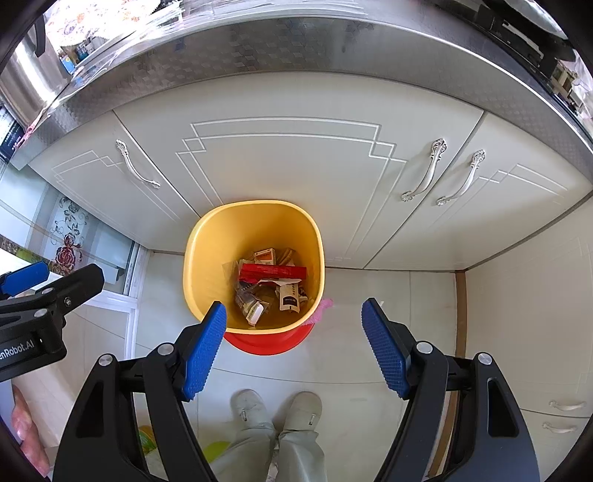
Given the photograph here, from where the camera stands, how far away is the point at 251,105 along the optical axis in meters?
0.194

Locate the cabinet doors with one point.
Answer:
(282, 167)

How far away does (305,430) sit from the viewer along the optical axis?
1.805ft

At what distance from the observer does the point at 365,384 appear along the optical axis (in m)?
0.670

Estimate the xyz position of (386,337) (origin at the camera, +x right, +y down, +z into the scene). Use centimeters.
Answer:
(3.8, 3.9, 8.4)

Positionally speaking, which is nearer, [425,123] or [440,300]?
[425,123]

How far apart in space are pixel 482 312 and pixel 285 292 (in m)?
0.682

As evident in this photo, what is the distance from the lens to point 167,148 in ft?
0.847

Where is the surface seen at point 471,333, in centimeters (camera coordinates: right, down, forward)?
(63.5, 32.4, 59.4)

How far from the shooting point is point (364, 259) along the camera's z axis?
0.648m

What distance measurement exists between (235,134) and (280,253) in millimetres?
336

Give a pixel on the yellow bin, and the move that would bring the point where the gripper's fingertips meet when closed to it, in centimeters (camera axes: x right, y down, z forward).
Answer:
[208, 260], offset (-16.4, -0.6, 26.9)

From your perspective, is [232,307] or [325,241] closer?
[232,307]

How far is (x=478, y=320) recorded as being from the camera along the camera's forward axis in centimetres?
57.3

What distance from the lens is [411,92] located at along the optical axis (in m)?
0.150

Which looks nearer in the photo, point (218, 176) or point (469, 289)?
point (218, 176)

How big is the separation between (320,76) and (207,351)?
8.26 inches

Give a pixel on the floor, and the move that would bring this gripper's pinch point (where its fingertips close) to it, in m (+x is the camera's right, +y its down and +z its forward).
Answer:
(356, 356), offset (0.209, 0.357, 0.579)

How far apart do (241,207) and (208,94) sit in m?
0.216

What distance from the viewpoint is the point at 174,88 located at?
16.4 cm
